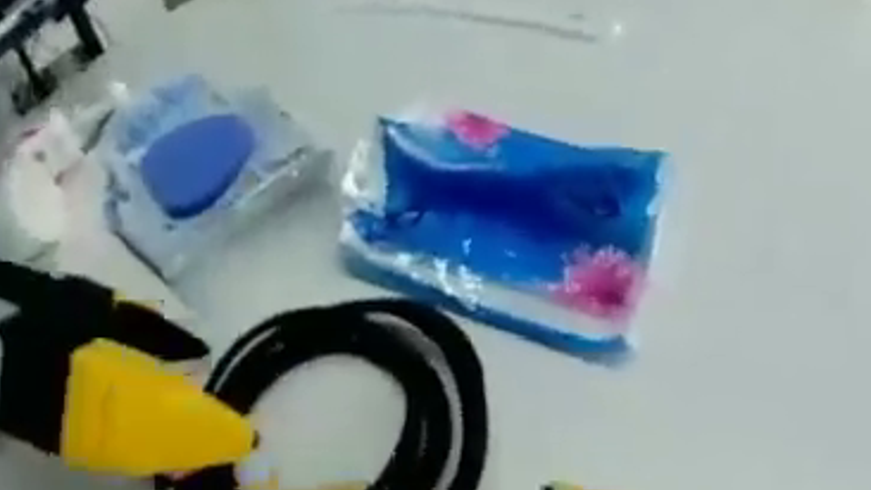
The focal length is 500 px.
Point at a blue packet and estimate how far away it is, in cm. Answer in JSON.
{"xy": [517, 227], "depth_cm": 20.8}
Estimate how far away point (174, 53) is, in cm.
48.9
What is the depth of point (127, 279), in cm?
23.5
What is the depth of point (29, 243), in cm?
26.1
